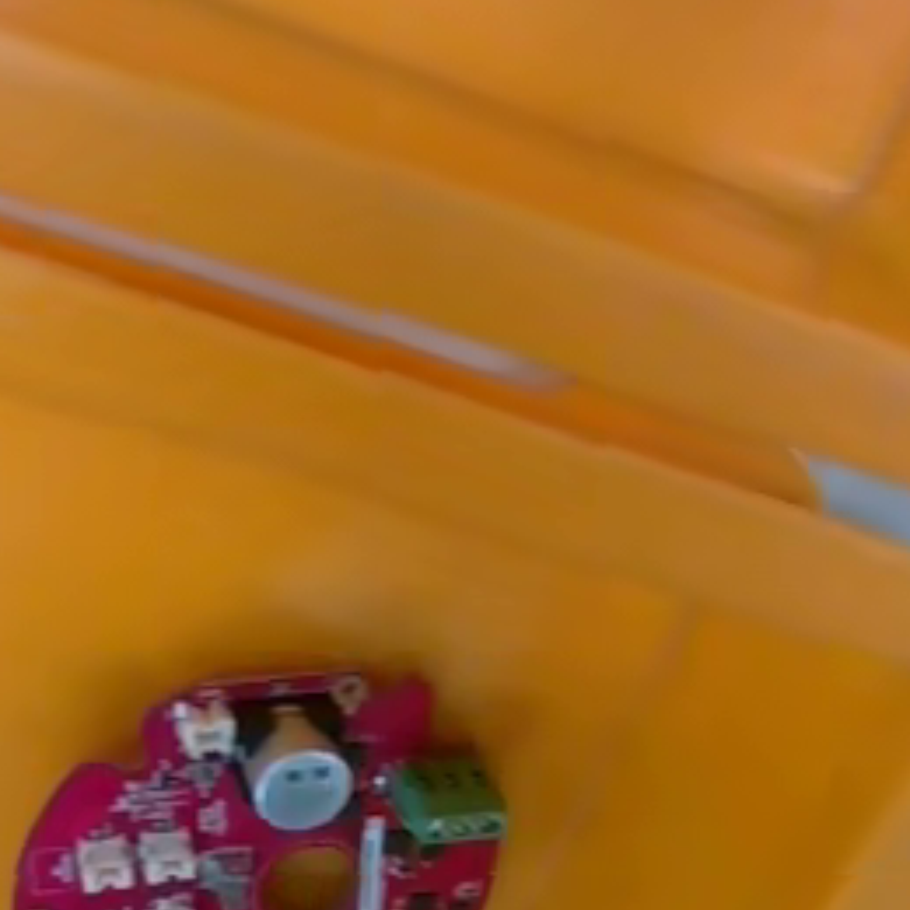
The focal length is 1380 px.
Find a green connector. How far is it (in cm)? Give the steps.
Position in the image: (439, 803)
Opposite edges: (398, 807), (499, 793)
Apparent size = √((499 - 398)² + (807 - 793)²) = 102 px
Physical size ≈ 1.8 cm
Depth = focal length · physical size / apparent size = 1380 · 1.8 / 102 = 24.4 cm
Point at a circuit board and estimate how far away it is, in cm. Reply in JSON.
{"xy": [257, 873], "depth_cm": 24.8}
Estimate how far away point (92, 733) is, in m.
0.242
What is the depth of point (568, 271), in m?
0.144
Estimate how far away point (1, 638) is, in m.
0.232
